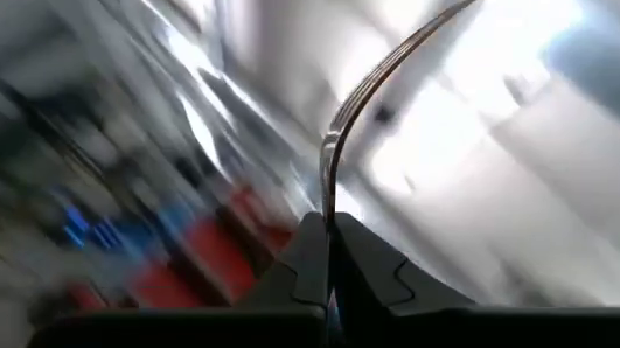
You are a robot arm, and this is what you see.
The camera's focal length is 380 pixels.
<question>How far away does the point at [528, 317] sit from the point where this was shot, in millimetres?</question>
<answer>36</answer>
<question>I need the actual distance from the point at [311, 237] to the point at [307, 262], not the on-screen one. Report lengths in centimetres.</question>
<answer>1.3</answer>
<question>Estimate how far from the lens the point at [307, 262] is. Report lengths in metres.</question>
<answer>0.074</answer>
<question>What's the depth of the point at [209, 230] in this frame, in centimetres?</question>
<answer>220.2</answer>
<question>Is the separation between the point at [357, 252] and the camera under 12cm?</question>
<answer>yep</answer>
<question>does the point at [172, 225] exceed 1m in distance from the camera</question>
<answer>yep</answer>
